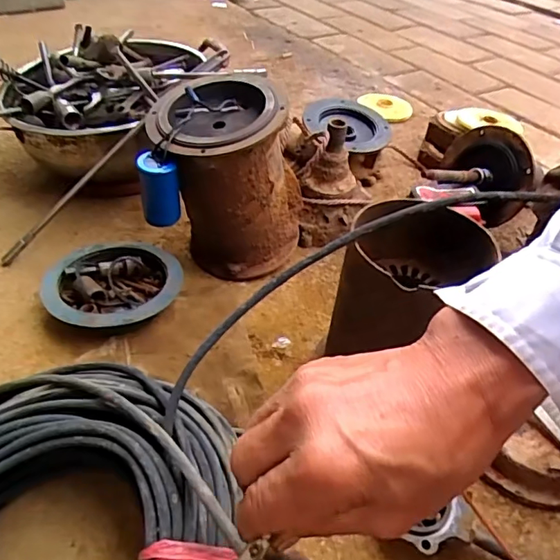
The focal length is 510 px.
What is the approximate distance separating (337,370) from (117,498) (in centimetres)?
29.0

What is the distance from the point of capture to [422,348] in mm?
244

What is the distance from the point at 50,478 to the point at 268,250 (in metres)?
0.335

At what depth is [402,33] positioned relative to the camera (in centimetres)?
148.4

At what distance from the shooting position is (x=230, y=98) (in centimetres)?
56.2

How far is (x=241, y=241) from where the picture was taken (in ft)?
1.986

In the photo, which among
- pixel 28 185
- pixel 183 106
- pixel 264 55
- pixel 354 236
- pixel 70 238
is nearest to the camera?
pixel 354 236

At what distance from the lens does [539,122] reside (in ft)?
3.511

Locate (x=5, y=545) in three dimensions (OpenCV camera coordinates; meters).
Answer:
(-0.219, 0.212, 0.417)

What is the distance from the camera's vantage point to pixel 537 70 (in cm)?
131.0

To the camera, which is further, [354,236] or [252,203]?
[252,203]

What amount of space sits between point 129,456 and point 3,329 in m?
0.293

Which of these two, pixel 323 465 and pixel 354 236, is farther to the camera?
pixel 354 236

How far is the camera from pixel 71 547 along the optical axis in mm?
413

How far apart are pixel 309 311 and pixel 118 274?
230 mm

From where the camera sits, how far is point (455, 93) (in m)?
1.150

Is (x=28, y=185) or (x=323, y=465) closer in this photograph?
(x=323, y=465)

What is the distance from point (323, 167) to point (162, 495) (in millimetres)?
465

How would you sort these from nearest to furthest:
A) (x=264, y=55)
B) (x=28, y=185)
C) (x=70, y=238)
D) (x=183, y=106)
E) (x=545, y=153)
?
(x=183, y=106), (x=70, y=238), (x=28, y=185), (x=545, y=153), (x=264, y=55)

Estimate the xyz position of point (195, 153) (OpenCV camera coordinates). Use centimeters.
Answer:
(-8.2, -12.4, 50.0)

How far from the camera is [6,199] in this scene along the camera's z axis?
30.12 inches

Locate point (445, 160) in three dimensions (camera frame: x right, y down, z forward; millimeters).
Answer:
(252, -183, 781)

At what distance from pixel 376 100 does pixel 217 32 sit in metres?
0.699
